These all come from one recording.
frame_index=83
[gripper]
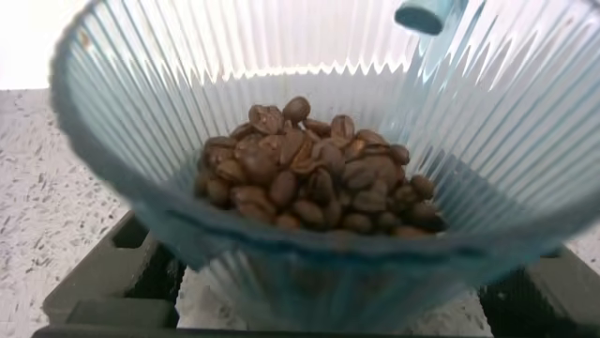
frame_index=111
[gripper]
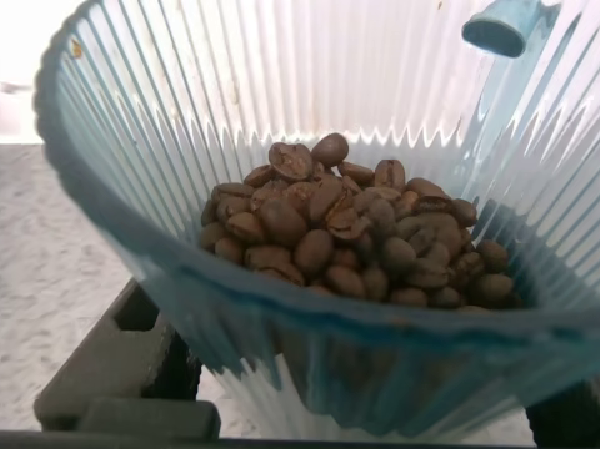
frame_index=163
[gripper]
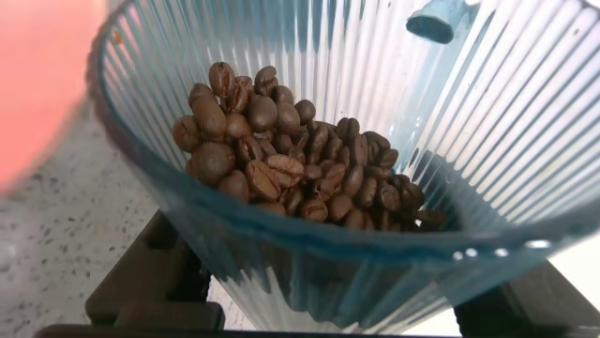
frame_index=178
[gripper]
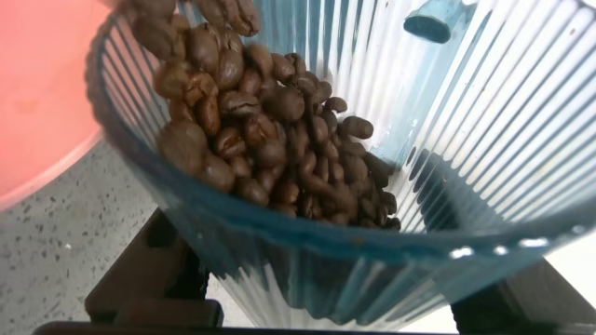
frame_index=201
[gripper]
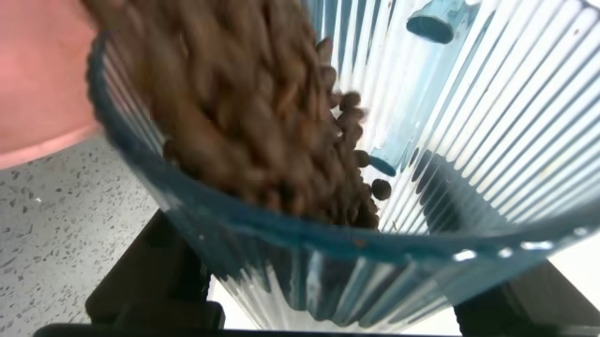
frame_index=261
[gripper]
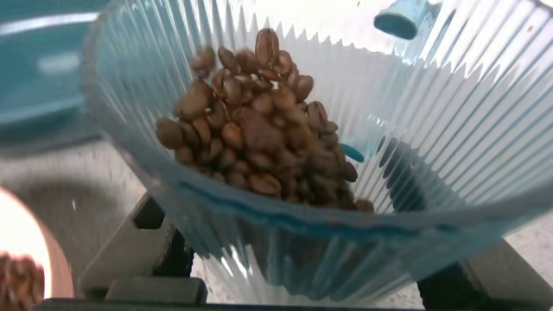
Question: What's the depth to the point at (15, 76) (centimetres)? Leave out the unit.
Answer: 25.3

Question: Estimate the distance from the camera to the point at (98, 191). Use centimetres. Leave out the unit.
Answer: 21.6

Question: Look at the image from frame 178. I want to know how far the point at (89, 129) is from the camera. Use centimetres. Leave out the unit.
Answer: 7.8

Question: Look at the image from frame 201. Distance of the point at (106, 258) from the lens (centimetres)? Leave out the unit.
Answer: 20.8

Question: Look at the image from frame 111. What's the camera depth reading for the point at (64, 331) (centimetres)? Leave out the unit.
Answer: 19.8

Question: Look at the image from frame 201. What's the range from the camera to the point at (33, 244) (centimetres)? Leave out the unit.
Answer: 14.9

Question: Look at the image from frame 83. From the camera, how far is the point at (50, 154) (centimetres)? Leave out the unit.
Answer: 17.2

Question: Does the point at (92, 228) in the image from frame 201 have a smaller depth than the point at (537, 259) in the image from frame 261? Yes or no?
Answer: yes

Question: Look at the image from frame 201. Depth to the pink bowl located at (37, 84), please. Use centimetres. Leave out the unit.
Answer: 6.7

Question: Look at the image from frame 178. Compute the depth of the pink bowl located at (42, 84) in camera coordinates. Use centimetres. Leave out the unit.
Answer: 8.0

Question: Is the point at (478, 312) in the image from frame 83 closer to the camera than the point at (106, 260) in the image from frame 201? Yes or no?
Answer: yes

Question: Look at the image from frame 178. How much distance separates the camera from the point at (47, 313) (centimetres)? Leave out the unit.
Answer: 14.9

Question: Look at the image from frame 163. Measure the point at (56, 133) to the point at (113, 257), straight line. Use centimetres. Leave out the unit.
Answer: 7.2

